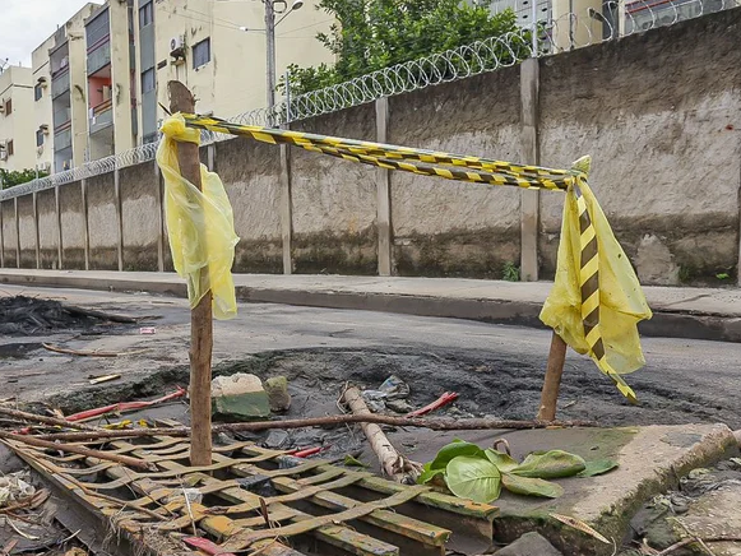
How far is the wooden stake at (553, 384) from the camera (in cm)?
286.3
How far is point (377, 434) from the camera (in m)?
2.528
